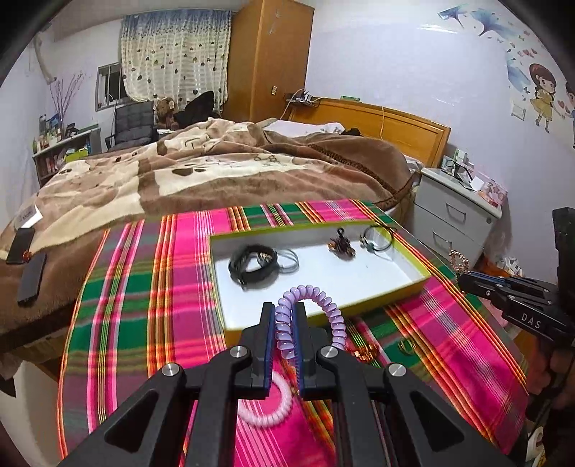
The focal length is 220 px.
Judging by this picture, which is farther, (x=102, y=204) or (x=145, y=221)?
(x=102, y=204)

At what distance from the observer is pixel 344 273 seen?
0.982 feet

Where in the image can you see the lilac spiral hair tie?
(309,309)

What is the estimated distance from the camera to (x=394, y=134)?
1.133 m

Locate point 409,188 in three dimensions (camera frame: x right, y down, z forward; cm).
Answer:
(52.8, -26.6, 80.1)

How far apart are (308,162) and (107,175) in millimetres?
893

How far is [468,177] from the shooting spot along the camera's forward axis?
2.547 ft

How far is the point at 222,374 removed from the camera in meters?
0.063

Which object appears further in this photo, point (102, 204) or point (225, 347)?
point (102, 204)

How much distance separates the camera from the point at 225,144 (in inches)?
38.70

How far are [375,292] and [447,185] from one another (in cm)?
75.4

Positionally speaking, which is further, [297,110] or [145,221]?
[297,110]

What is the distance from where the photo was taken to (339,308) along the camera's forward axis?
0.207m

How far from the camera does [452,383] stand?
16.2 centimetres

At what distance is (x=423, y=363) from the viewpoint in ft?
0.619

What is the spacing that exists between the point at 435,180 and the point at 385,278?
730mm

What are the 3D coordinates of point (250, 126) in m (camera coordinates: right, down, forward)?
(-0.221, -0.794, 1.235)

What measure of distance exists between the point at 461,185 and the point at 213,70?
101.86 inches
